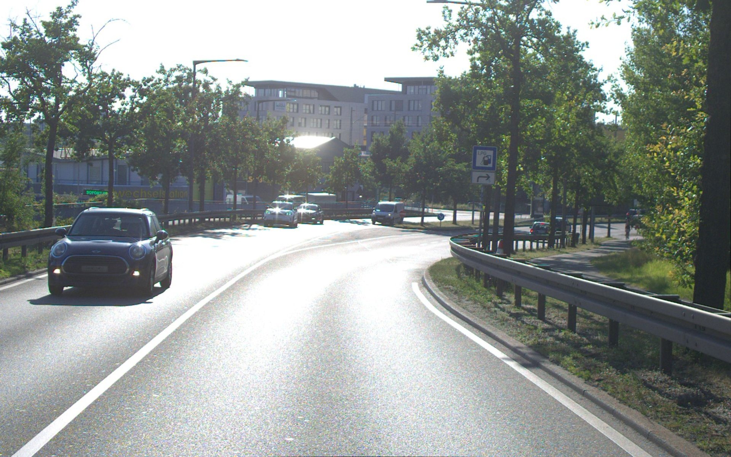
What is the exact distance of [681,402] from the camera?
33.0 ft

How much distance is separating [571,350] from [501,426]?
14.5ft

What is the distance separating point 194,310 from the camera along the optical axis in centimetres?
1854

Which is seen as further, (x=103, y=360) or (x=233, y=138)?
(x=233, y=138)

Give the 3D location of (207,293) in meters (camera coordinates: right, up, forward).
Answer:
(-2.64, -1.18, 22.11)

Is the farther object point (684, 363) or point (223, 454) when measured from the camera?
point (684, 363)

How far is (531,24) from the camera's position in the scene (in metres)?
24.0

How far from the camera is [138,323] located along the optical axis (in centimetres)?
1641

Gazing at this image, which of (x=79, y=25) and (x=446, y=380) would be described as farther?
(x=79, y=25)

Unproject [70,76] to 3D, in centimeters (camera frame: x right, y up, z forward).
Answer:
(-807, 403, 3595)

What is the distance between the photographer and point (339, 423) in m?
9.19

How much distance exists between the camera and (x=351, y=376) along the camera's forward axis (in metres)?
11.8

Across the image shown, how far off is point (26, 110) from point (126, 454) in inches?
1135

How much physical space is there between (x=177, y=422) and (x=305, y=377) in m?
2.56

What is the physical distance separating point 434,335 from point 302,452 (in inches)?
307

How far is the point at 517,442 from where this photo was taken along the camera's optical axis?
8.56 m

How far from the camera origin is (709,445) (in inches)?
325

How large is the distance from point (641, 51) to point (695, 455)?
31.2m

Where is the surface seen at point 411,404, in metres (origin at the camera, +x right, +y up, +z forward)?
(0.38, -1.40, 10.18)

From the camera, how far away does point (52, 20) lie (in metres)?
35.9

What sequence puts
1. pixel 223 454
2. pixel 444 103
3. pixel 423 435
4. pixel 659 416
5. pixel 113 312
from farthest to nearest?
pixel 444 103
pixel 113 312
pixel 659 416
pixel 423 435
pixel 223 454

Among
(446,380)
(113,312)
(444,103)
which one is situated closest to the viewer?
(446,380)

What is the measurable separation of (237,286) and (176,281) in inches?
58.9
